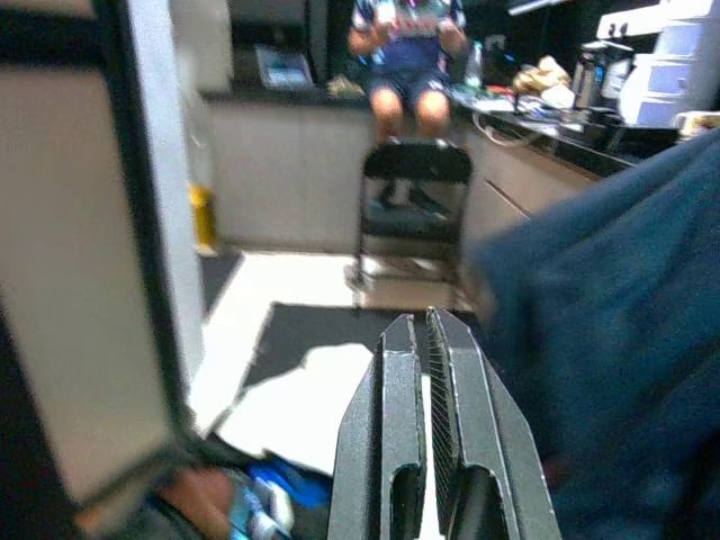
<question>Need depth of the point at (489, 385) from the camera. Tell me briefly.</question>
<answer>Somewhere near 79 mm.</answer>
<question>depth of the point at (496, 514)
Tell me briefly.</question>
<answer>Approximately 65 mm.</answer>
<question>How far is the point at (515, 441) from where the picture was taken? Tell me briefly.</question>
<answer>Looks like 71 mm.</answer>
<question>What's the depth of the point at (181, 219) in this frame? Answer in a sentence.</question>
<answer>The point at (181, 219) sits about 1044 mm away.</answer>
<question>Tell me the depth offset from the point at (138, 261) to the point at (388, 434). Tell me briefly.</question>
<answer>Looks like -842 mm.</answer>
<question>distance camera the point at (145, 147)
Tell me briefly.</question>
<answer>Approximately 878 mm.</answer>
